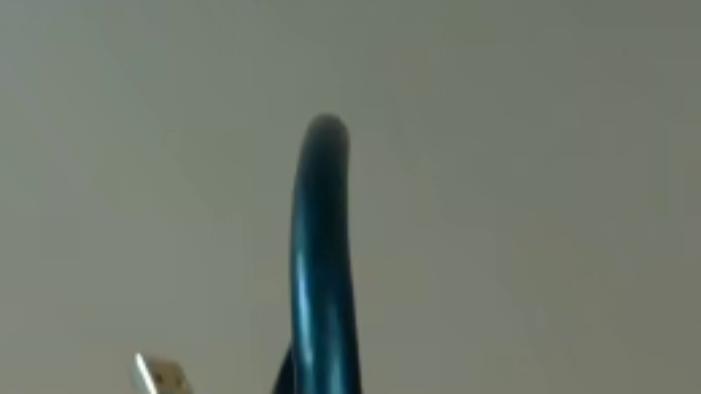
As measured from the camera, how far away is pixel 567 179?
54.7 centimetres

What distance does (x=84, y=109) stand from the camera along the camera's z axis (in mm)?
604

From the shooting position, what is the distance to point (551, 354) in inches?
25.11

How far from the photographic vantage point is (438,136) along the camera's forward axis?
1.805 feet

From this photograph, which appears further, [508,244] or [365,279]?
[365,279]

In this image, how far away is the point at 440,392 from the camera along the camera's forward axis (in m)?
0.689

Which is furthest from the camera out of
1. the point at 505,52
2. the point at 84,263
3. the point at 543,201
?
the point at 84,263

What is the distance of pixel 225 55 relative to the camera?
21.70 inches

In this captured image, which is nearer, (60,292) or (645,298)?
(645,298)

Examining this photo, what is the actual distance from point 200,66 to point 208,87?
0.016 m

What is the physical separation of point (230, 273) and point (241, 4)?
0.226 metres

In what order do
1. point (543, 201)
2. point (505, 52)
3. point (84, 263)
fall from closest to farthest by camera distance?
1. point (505, 52)
2. point (543, 201)
3. point (84, 263)

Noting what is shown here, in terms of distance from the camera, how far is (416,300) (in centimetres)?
63.8

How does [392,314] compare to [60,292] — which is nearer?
[392,314]

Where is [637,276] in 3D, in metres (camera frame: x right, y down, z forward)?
(0.188, 0.052, 0.578)

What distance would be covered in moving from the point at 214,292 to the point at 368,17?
0.276 m

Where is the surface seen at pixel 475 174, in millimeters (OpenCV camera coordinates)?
(80, -15, 560)

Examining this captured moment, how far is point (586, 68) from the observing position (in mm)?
499

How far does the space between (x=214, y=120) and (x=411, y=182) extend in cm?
13.8

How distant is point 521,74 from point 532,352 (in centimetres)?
22.7

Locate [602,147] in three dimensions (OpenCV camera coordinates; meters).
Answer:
(0.151, -0.030, 0.527)

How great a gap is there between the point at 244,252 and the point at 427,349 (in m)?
0.156

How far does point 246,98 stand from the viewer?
567mm
